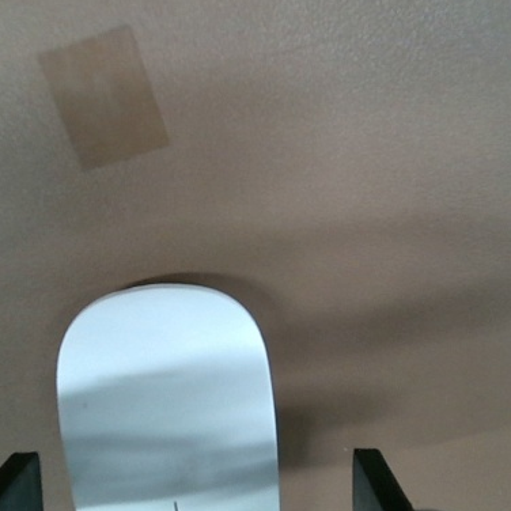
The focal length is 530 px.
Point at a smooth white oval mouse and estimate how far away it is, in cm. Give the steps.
Pixel: (169, 417)
Edges: (62, 439), (275, 430)
Apparent size = √((275 − 62)² + (439 − 430)²) = 213 px
Real size ≈ 6.0 cm
Distance = focal length × real size / apparent size = 530 × 6.0 / 213 = 14.9 cm
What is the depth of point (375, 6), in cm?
12.6
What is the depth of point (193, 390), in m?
0.144
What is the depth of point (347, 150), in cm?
13.8
